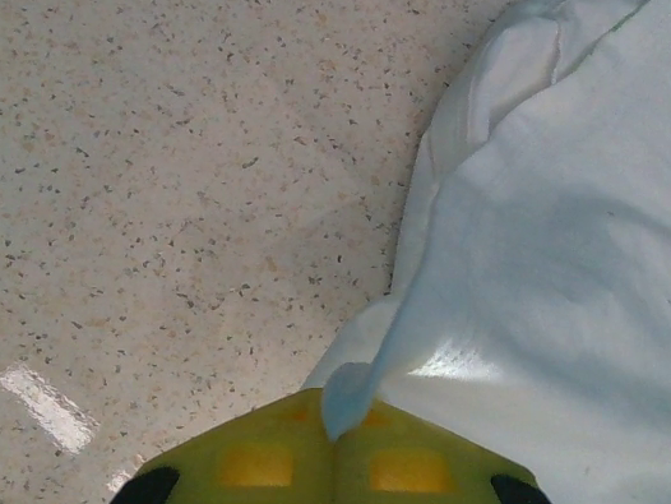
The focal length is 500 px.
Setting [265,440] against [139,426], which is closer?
[265,440]

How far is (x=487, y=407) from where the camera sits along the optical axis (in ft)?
0.747

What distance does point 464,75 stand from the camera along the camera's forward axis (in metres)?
0.230

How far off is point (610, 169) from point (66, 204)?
253mm

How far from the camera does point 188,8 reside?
20.7cm

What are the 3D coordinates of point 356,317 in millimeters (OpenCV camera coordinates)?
(9, 29, 223)

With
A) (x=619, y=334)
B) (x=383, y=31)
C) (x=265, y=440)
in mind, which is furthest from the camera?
(x=619, y=334)

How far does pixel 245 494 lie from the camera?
61 millimetres

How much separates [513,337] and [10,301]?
21.7 cm

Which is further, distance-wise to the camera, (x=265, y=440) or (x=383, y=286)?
(x=383, y=286)

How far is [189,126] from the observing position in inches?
8.22

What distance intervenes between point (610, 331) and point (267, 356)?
0.554ft

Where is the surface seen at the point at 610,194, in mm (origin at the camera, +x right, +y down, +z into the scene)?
(137, -29, 248)

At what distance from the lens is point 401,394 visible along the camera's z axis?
0.221 meters

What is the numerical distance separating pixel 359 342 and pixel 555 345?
0.095 meters

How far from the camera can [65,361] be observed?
20.2 centimetres

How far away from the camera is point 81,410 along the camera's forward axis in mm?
204

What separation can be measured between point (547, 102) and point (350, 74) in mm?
96

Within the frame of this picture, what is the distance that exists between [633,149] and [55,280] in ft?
0.911

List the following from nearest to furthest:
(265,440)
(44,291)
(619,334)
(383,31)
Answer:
1. (265,440)
2. (44,291)
3. (383,31)
4. (619,334)

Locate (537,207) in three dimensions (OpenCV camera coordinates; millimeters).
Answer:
(97, -21, 239)

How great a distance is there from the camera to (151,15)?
0.204 m

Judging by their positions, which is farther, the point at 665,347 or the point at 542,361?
the point at 665,347
